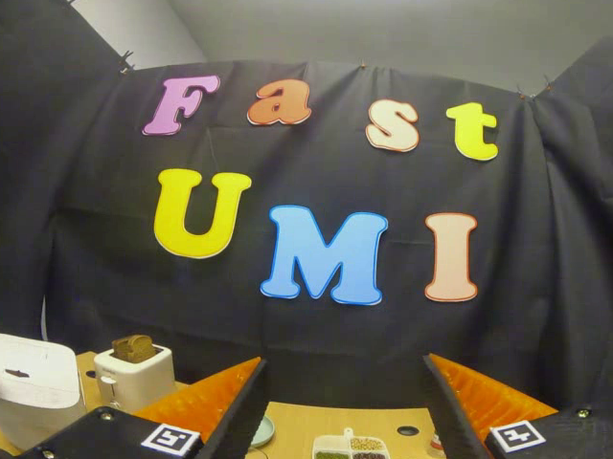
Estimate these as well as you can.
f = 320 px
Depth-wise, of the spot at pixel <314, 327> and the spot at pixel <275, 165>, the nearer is the spot at pixel <314, 327>.
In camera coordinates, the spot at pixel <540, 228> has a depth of 76cm.
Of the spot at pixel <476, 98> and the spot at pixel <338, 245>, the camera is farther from the spot at pixel <476, 98>.
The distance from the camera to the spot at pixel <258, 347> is 82cm.
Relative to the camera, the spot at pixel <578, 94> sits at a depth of 68cm.
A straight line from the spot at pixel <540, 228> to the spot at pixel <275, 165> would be 88cm long.
